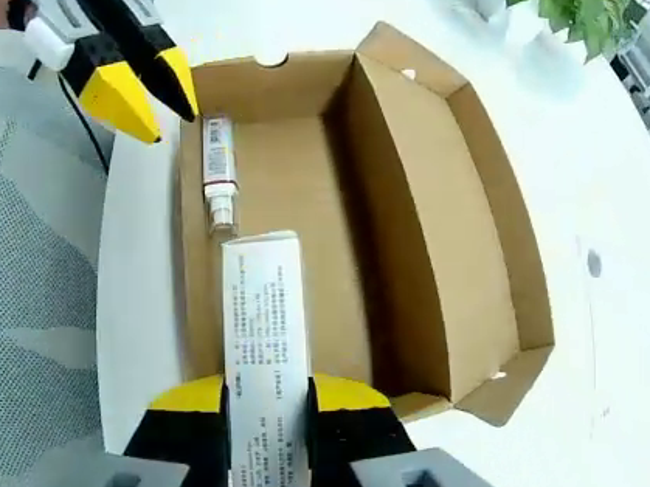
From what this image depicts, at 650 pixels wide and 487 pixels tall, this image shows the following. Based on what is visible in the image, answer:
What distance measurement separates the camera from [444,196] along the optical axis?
0.253m

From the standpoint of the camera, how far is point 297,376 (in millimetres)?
101

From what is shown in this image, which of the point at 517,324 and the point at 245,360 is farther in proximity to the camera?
the point at 517,324

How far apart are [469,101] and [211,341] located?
354 mm

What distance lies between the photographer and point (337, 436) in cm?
7.5

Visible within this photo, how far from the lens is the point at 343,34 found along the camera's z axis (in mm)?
393

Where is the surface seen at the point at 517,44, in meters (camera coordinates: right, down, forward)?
(0.401, -0.376, 0.472)

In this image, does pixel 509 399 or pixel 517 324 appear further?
pixel 517 324

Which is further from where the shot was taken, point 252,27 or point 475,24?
point 475,24

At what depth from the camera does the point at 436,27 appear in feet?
1.432

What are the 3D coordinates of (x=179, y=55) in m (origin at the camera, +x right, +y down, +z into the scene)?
(-0.085, -0.117, 0.162)

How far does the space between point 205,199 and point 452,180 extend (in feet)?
0.714

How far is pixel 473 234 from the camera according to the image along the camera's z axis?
266 millimetres

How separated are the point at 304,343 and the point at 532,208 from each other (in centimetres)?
37.1

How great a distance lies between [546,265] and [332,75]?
321 mm

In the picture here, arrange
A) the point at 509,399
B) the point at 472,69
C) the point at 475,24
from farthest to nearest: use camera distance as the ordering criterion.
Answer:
1. the point at 475,24
2. the point at 472,69
3. the point at 509,399

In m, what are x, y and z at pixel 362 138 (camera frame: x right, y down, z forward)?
(0.036, -0.094, 0.285)

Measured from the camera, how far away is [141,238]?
272 mm

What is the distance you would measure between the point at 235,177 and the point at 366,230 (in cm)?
12.9

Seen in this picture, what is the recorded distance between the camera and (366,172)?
0.947ft

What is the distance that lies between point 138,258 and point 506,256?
0.360 m

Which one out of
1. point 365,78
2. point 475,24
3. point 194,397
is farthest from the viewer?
point 475,24

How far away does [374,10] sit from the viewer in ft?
1.403
